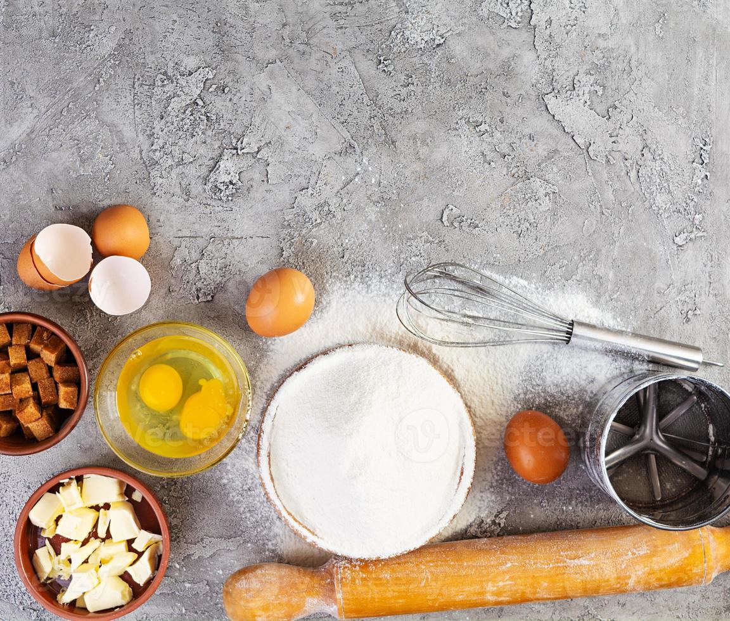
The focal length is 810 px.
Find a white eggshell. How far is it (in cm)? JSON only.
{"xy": [119, 285], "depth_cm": 62.0}
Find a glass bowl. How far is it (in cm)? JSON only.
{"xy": [121, 432], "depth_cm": 62.1}
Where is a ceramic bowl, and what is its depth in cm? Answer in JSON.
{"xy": [303, 528], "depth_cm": 60.9}
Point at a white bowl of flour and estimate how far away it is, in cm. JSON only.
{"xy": [366, 451], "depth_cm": 58.3}
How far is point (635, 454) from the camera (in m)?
0.64
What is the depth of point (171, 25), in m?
0.65
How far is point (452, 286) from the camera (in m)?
0.66
